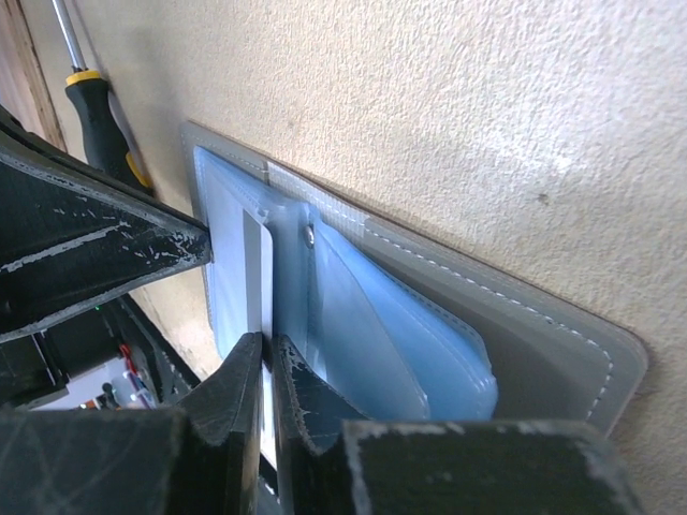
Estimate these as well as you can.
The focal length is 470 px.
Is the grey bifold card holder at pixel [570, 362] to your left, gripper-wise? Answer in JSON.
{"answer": false}
